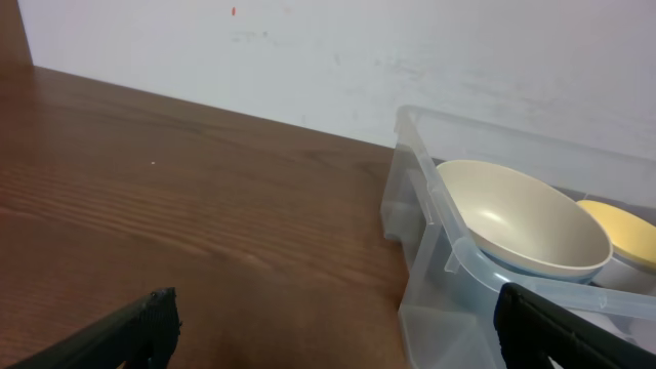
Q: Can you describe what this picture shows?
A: A clear plastic bin holding a white bowl-like item and a yellow-topped item sits on a brown wooden surface in front of a white wall, with dark gripper fingers at the lower edges.
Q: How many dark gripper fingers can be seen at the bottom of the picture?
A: Two
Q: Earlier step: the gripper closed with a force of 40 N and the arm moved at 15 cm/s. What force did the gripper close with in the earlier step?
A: The gripper closed with a force of 40 N.
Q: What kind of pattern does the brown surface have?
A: Wood grain
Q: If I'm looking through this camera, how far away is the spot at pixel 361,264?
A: Approx. 35.2 centimeters
